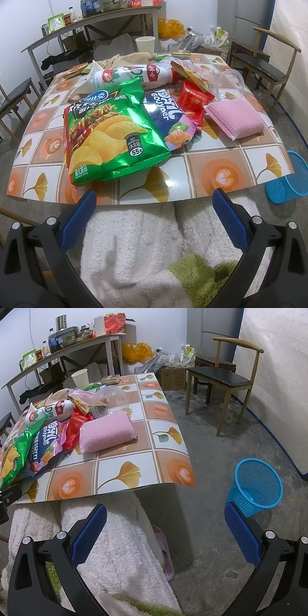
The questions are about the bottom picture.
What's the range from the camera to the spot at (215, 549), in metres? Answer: I'd estimate 0.520 m.
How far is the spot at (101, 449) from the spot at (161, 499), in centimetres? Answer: It comes to 52.2 cm.
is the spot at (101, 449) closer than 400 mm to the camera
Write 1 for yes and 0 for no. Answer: 1
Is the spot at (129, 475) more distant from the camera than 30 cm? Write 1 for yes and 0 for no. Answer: 0
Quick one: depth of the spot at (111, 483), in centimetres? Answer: I'd say 21.1 cm.
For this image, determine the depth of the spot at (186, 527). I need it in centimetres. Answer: 60.6 cm.
